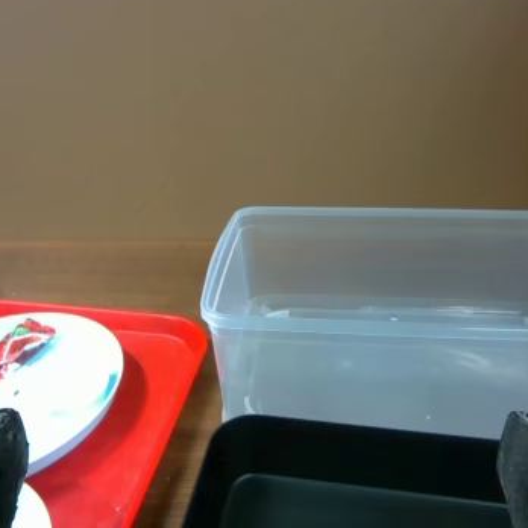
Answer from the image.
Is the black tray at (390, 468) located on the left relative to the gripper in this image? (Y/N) N
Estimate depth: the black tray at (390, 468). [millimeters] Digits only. 288
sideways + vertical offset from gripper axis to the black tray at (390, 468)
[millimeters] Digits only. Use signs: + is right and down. [75, 163]
